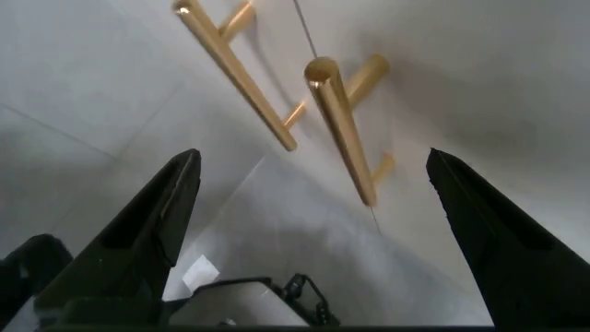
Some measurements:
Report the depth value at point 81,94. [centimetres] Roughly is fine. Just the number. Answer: 54
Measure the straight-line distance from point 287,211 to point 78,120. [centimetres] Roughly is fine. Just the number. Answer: 59
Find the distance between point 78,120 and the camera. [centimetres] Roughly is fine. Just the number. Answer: 57
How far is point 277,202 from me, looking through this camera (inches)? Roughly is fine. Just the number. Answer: 38
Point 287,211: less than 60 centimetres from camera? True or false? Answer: false
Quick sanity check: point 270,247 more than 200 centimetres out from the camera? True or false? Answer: false
